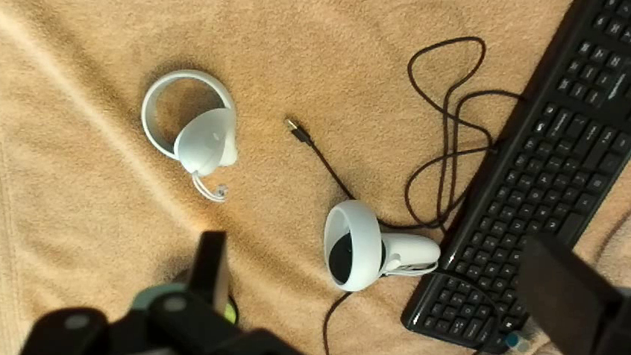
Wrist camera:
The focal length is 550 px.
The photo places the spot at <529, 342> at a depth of 25.8 inches.
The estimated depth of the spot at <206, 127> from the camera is 19.6 inches.
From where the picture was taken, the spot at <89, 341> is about 3.8 inches away.
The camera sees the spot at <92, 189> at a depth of 22.6 inches.
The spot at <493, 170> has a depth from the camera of 23.2 inches.
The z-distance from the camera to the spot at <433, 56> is 22.2 inches.
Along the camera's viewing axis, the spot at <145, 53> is 21.0 inches out.
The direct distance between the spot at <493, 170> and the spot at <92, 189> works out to 16.8 inches.
